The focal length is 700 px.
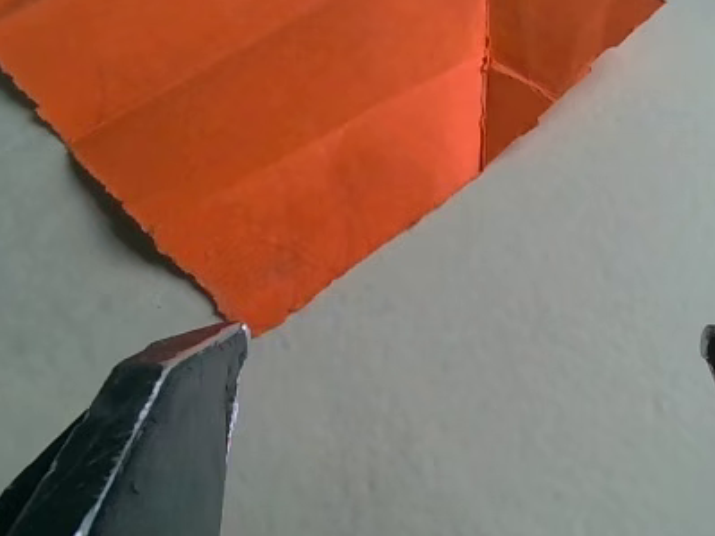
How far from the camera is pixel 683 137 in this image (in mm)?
191

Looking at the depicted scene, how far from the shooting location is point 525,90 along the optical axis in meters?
0.198

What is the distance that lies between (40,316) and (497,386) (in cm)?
10.1

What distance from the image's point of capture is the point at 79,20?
19.7 cm

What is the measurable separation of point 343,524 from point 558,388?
5.6 cm

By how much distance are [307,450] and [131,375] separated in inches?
3.03

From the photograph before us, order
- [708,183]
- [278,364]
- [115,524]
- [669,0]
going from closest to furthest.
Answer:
[115,524] < [278,364] < [708,183] < [669,0]

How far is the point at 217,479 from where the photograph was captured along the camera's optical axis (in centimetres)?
9.4

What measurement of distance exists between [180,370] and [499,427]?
0.090 meters

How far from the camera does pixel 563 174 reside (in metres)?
0.185

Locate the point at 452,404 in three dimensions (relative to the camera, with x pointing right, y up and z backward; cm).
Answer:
(2.1, -3.0, -15.4)

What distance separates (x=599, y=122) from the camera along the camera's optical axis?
7.61 inches

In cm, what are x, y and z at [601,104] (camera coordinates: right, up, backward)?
(7.1, 4.7, -19.6)

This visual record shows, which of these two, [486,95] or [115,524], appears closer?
[115,524]

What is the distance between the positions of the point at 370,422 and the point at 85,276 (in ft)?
0.233

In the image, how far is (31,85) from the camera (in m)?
0.188

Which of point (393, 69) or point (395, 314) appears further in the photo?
point (393, 69)

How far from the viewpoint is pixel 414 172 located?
0.598 feet

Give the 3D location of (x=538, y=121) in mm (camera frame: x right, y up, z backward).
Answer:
(51, 41, -193)

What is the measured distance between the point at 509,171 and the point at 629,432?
0.243ft

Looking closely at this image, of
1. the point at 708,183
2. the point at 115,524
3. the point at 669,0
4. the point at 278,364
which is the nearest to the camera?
the point at 115,524

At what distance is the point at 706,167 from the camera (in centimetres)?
18.7

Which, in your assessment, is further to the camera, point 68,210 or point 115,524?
point 68,210
